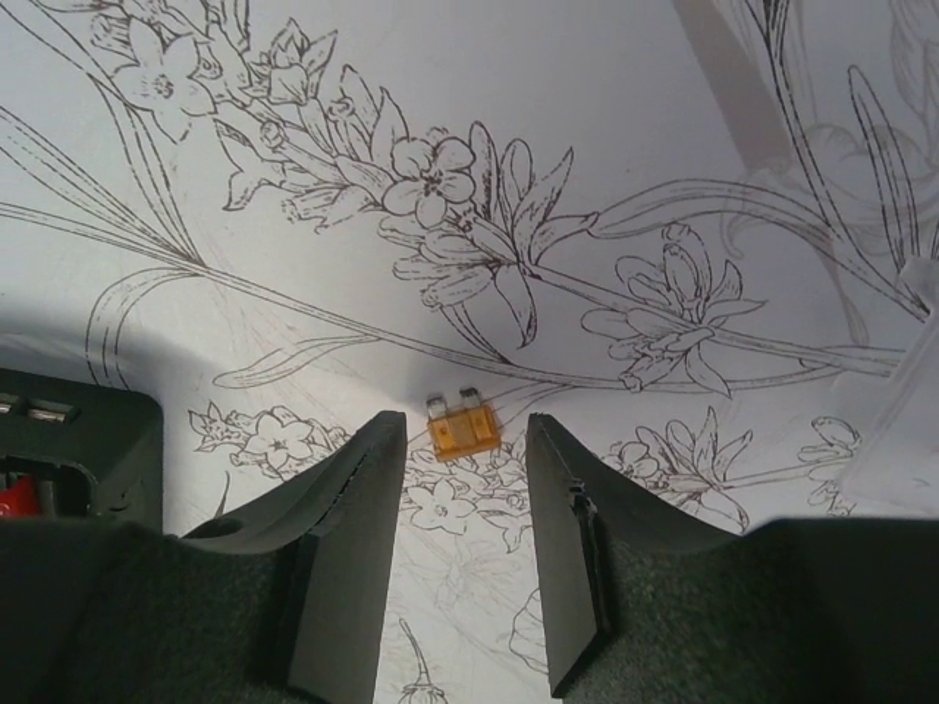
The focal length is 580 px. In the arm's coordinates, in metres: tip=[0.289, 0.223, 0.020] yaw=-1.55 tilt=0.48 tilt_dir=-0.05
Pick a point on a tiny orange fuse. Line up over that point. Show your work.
Tiny orange fuse: at (464, 431)
Going straight down, the gripper lands at: (452, 404)
Error right in the image ≈ 0.003 m
Error up in the image ≈ -0.007 m
Image right, in the arm's axes = (cos(yaw), sin(yaw)) = (cos(-1.55), sin(-1.55)) = (0.021, -1.000)
Image up, in the arm's axes = (-sin(yaw), cos(yaw)) = (1.000, 0.021)
Move = error right × image right + error up × image up = 0.003 × (0.021, -1.000) + (-0.007) × (1.000, 0.021) = (-0.007, -0.003) m
New position = tip + move = (0.289, 0.223) + (-0.007, -0.003) = (0.282, 0.220) m
Length of the move = √((-0.007)² + (-0.003)²) = 0.008 m
Lined up before the move (within 0.02 m)? 0.008 < 0.02, so yes
